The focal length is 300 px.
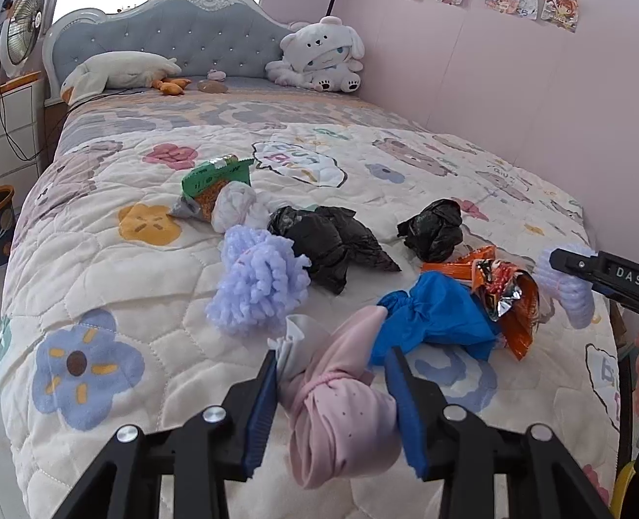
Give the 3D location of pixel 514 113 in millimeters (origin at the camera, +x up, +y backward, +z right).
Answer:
(829, -1251, 1046)

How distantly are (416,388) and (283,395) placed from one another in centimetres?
5.2

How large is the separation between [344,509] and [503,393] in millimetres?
154

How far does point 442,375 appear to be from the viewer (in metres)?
0.187

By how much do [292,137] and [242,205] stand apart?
417 mm

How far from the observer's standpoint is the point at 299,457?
0.305ft

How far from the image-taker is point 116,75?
1001 mm

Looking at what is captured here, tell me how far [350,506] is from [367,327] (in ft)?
0.289

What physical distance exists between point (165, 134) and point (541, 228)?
0.845 metres

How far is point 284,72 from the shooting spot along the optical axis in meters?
1.758

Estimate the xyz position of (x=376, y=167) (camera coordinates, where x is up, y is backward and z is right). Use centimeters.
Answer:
(17.7, -55.0, 10.7)

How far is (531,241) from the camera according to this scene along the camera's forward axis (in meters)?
0.494

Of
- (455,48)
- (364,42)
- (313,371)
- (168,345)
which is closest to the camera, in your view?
(313,371)

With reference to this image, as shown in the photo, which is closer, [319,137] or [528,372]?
[528,372]

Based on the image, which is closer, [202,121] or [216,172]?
[216,172]

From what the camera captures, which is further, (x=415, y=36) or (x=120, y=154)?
(x=415, y=36)

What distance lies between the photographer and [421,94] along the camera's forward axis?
1.639 meters

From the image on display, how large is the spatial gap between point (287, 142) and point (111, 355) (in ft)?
1.661

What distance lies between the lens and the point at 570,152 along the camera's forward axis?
1072mm

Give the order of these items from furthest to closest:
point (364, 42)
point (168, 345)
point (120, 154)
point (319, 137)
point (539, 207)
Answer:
point (364, 42) → point (539, 207) → point (319, 137) → point (120, 154) → point (168, 345)

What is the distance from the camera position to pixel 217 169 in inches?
9.91

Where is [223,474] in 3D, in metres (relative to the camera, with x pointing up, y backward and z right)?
(-0.052, -0.058, -0.025)

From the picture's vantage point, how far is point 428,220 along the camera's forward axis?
11.65 inches
